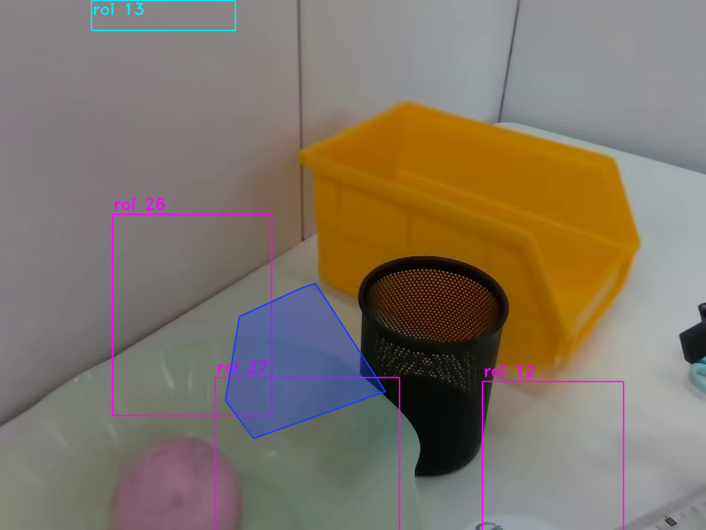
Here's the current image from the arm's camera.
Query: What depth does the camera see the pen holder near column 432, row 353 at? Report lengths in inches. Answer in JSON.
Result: {"result_in": 13.6}
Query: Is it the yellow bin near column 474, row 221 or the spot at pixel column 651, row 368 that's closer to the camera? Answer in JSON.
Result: {"result": "yellow bin near column 474, row 221"}
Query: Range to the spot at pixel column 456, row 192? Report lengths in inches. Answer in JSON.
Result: {"result_in": 22.4}
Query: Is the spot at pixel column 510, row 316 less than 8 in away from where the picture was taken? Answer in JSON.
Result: {"result": false}
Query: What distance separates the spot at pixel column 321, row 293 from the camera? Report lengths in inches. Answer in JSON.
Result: {"result_in": 21.7}
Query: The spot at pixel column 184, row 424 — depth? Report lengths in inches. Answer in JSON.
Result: {"result_in": 15.8}
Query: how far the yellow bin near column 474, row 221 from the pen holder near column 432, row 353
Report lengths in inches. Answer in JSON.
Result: {"result_in": 4.3}
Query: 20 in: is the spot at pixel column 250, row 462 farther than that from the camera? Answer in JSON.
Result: {"result": false}
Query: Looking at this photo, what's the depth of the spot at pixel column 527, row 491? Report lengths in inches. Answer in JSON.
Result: {"result_in": 15.5}
